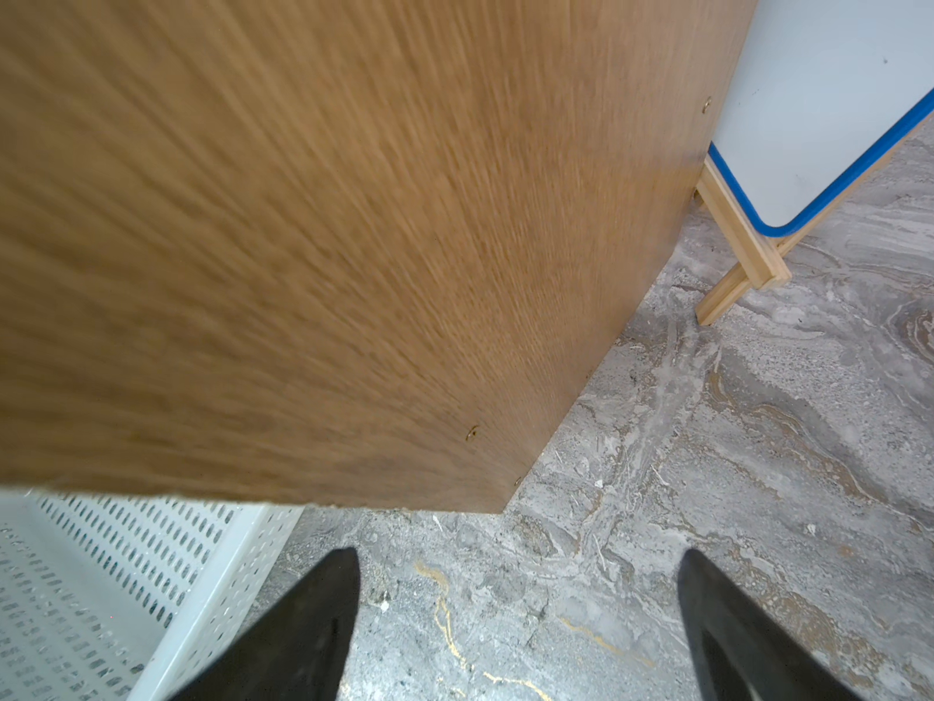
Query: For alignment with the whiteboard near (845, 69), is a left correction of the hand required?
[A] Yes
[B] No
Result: [B]
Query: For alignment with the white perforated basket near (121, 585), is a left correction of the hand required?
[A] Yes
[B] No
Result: [A]
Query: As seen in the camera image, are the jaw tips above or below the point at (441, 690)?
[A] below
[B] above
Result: [B]
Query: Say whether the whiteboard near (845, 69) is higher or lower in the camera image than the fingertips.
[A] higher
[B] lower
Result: [A]
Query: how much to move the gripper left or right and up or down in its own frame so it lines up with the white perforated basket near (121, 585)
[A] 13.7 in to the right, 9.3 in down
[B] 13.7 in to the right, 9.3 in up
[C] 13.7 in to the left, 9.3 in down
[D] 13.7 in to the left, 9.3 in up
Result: [C]
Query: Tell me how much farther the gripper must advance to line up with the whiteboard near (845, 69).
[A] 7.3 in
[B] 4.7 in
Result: [A]
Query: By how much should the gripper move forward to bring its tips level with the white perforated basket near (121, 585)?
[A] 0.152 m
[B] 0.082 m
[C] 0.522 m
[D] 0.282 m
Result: [A]
